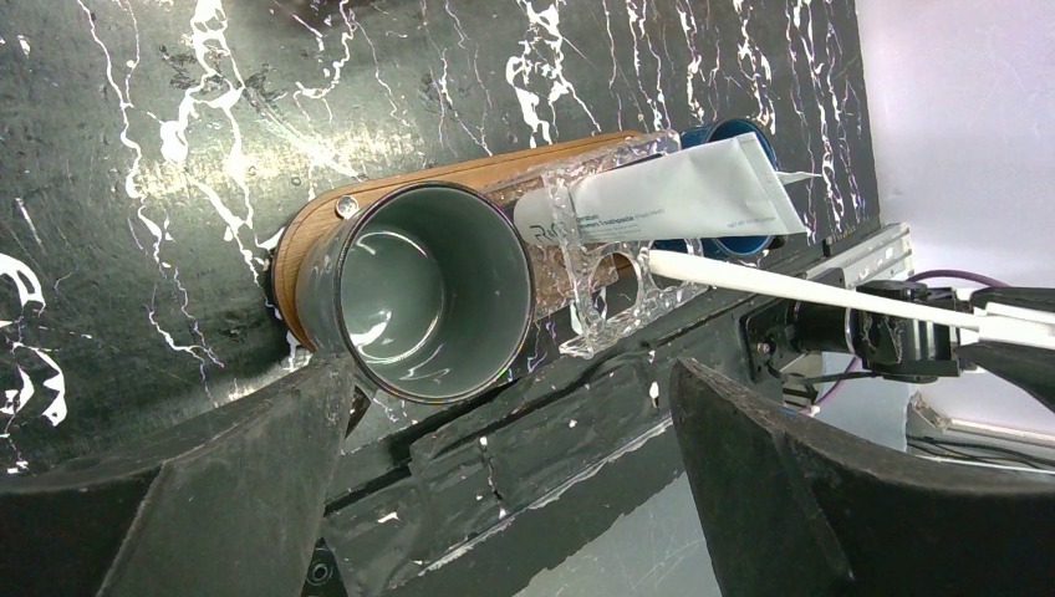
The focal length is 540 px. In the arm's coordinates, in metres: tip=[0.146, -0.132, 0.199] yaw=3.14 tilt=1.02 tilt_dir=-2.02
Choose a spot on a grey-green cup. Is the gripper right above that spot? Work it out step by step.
Grey-green cup: pixel (416, 285)
Where the gripper would land: (321, 334)
Error right in the image ≈ 0.039 m
Error up in the image ≈ 0.027 m
Image right, in the arm's axes = (cos(yaw), sin(yaw)) = (cos(3.14), sin(3.14)) = (-1.000, 0.002)
Image up, in the arm's axes = (-sin(yaw), cos(yaw)) = (-0.002, -1.000)
Move = error right · image right + error up · image up = 0.039 · (-1.000, 0.002) + 0.027 · (-0.002, -1.000) = (-0.039, -0.027) m
Target = tip + move = (0.146, -0.132) + (-0.039, -0.027) = (0.107, -0.159) m
Distance to move = √((-0.039)² + (-0.027)²) = 0.047 m
Lined up (within 0.02 m)? 0.047 ≥ 0.02, so no
